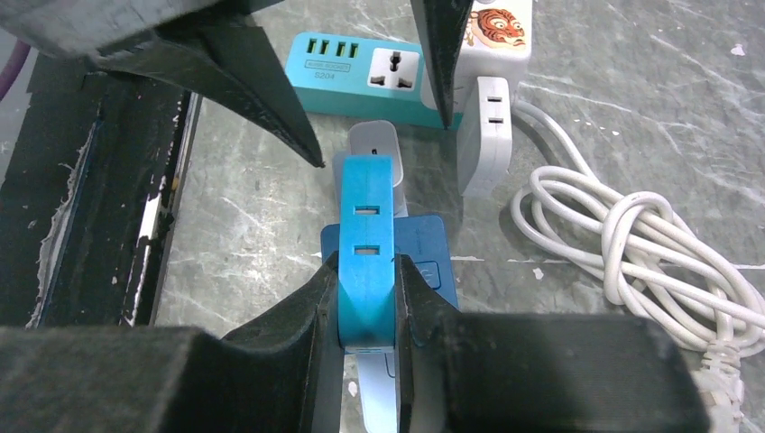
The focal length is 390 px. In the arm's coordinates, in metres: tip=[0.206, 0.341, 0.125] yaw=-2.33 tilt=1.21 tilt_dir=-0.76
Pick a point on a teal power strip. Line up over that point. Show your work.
Teal power strip: at (354, 76)
Spot straight below the gripper: (374, 263)
Offset right in the picture ≈ -0.021 m
Offset up in the picture ≈ 0.154 m
Picture right, in the arm's axes = (cos(yaw), sin(yaw)) = (cos(-2.33), sin(-2.33)) = (-0.688, -0.725)
Picture up, in the arm's axes = (-sin(yaw), cos(yaw)) = (0.725, -0.688)
Move = offset right × picture right + offset up × picture up = -0.021 × (-0.688, -0.725) + 0.154 × (0.725, -0.688) = (0.126, -0.091) m
Target = tip + move = (0.206, 0.341) + (0.126, -0.091) = (0.332, 0.250) m
Length of the move = √(0.126² + (-0.091)²) = 0.155 m
Lined up to begin with (within 0.02 m)? 0.155 ≥ 0.02, so no
